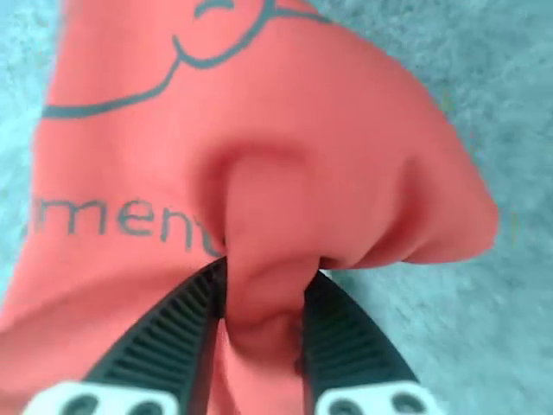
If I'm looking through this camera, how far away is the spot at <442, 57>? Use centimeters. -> Roughly 11.8cm.
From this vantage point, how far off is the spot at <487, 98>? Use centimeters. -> Roughly 12.0cm.
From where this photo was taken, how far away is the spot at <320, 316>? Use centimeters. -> Roughly 10.3cm.
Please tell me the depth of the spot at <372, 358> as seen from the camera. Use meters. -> Roughly 0.088m.
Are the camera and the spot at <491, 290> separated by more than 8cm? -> Yes.
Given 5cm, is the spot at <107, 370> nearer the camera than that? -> No.
